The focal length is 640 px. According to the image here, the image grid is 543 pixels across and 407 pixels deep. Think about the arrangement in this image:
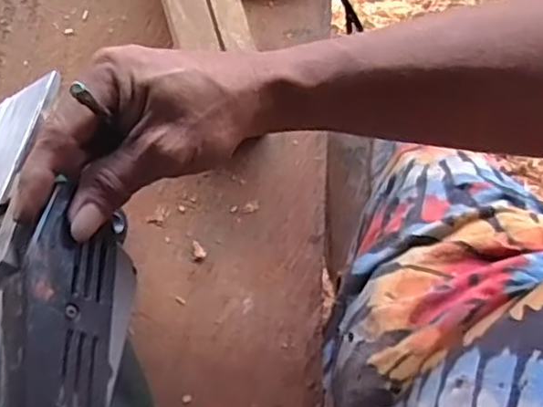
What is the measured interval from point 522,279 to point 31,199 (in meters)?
0.34

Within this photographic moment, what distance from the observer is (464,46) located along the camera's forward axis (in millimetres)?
358

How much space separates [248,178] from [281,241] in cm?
5.3

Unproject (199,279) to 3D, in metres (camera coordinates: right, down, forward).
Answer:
(-0.054, 0.054, 0.478)

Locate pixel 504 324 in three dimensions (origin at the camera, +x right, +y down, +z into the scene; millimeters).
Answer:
(120, 61, 366)

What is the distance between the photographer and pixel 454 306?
482mm

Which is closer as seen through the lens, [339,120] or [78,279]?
[78,279]

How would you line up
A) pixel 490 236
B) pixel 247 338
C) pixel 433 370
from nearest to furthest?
1. pixel 433 370
2. pixel 247 338
3. pixel 490 236

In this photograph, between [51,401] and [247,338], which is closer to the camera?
[51,401]

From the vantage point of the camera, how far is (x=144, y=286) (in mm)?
471

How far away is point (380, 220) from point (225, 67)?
0.28 m

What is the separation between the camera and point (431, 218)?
1.825ft

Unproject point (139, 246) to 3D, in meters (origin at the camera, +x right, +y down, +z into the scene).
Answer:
(-0.099, 0.031, 0.478)

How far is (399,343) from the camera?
0.47 metres

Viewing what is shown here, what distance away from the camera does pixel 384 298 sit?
0.51 metres

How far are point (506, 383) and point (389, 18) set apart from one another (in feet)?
3.90

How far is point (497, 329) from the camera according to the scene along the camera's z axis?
365 millimetres

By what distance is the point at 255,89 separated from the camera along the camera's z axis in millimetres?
340

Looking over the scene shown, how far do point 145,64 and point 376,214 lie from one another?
320mm

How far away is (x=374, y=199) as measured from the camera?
61.6 centimetres

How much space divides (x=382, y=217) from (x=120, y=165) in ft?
1.03

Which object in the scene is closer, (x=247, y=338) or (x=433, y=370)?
(x=433, y=370)

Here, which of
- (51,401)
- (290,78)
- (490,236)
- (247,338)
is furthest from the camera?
(490,236)
